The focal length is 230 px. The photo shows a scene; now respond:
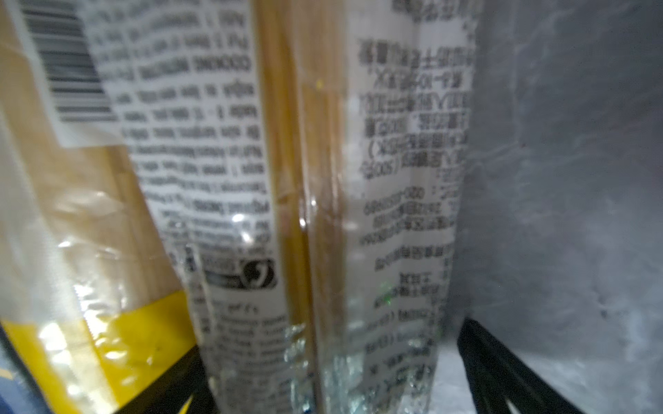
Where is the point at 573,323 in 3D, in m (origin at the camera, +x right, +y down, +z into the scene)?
(0.087, 0.045, 0.089)

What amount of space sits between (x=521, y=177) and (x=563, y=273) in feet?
0.129

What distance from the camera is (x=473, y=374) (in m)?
0.087

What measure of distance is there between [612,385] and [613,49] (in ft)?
0.403

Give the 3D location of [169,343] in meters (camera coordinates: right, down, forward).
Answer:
(-0.058, 0.045, 0.077)

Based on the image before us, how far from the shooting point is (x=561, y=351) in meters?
0.094

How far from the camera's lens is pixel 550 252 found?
0.081 metres

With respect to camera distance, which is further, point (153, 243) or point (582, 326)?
point (582, 326)

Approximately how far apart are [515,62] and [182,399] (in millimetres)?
130

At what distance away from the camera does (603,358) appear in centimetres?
9.3

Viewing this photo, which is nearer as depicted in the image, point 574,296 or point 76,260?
point 76,260

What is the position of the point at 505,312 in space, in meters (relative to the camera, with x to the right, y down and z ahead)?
(0.062, 0.041, 0.091)

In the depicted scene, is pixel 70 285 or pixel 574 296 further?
pixel 574 296

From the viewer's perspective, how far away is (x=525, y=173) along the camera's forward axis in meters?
0.073

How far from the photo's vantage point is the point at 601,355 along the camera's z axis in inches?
3.64

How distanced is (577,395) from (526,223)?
8.6cm

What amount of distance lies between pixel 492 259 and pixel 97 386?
5.37 inches

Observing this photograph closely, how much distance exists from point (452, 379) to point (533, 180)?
0.291ft

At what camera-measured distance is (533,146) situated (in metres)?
0.070

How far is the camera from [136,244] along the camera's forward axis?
65mm

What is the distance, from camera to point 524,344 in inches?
3.74
